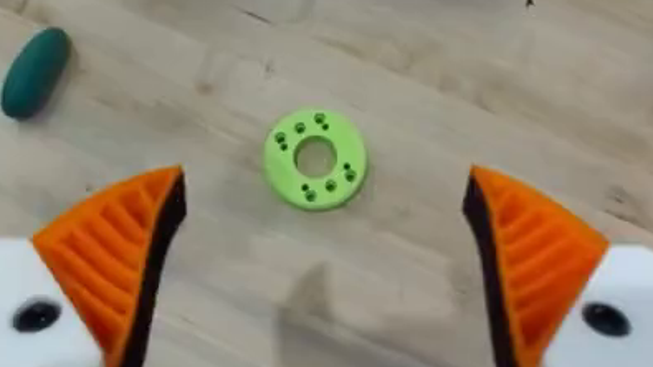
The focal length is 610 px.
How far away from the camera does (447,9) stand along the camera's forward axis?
572 mm

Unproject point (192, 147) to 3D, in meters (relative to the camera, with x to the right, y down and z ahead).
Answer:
(-0.121, -0.032, 0.546)

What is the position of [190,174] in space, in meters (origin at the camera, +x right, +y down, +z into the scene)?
(-0.122, -0.008, 0.543)

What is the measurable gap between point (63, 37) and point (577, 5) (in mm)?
480

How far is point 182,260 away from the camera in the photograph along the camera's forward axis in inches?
20.84

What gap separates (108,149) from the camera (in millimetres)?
545

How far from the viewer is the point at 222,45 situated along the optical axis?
563 millimetres

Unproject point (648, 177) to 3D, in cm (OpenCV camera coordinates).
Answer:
(28.3, -0.6, 54.9)

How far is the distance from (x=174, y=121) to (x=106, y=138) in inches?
2.48

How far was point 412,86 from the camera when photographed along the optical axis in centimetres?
55.9

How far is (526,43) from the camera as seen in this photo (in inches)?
22.36

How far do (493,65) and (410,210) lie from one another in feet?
0.517

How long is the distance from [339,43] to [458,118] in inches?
5.10

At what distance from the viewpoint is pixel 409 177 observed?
0.546 meters

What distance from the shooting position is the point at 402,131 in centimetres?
55.2

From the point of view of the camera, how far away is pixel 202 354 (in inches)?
20.34

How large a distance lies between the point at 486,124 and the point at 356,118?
4.64 inches

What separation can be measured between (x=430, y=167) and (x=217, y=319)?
22.7 centimetres
